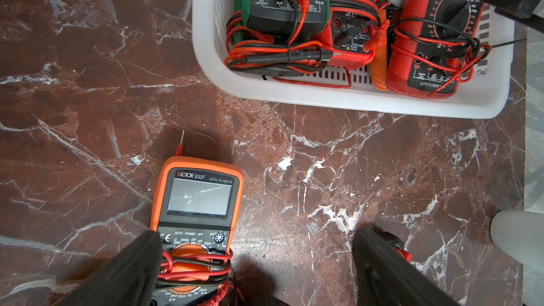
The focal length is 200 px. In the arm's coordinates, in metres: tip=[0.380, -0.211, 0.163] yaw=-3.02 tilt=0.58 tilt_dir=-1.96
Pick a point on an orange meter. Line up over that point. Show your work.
Orange meter: at (199, 185)
Spot straight below the gripper: (223, 184)
Offset right in the picture ≈ -0.023 m
Offset up in the picture ≈ 0.001 m
Picture right, in the arm's axes = (cos(yaw), sin(yaw)) = (cos(-3.02), sin(-3.02)) = (-0.993, -0.121)
Picture up, in the arm's axes = (-sin(yaw), cos(yaw)) = (0.121, -0.993)
Move = offset right * picture right + offset up * picture up = -0.023 * (-0.993, -0.121) + 0.001 * (0.121, -0.993) = (0.023, 0.002) m
Target = tip + move = (0.380, -0.211) + (0.023, 0.002) = (0.403, -0.209) m
Distance to move = sqrt(0.023^2 + 0.002^2) = 0.023 m
Already lined up (within 0.02 m)? 0.023 >= 0.02, so no
